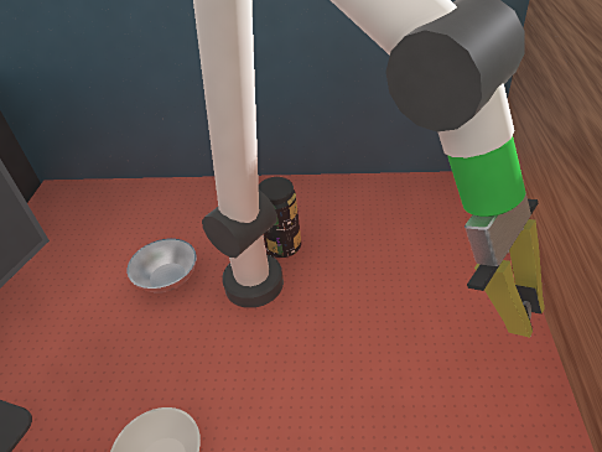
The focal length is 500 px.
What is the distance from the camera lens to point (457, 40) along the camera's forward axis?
0.331 meters

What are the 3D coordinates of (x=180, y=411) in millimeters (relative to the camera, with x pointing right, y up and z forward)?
(-163, -252, 694)

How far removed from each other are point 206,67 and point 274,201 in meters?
0.316

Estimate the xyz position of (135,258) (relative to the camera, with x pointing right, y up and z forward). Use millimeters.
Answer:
(-296, -57, 919)

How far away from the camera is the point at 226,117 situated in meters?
0.602

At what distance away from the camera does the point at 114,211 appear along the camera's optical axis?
1079 millimetres

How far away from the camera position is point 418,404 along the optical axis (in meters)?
0.707

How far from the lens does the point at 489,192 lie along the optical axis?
1.348 ft

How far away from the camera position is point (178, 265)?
94.2cm

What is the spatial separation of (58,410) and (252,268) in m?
0.343

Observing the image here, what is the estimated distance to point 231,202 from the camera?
2.343 ft

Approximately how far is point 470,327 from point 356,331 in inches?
7.28

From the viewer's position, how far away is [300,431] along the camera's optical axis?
0.697 metres

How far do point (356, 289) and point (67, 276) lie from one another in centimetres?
53.2
